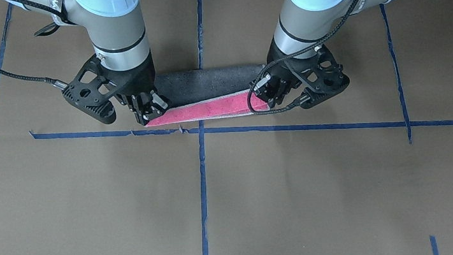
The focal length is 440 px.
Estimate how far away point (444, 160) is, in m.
0.832
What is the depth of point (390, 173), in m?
0.816
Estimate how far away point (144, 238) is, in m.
0.754
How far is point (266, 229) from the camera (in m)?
0.766
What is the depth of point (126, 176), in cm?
79.1
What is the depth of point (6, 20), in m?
0.915
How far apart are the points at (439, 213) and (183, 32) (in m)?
0.596
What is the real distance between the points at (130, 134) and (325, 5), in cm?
45.0
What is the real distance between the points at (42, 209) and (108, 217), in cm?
11.7
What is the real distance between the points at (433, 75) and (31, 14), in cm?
84.3
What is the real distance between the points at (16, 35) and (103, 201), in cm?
39.2
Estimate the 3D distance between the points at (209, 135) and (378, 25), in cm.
43.9
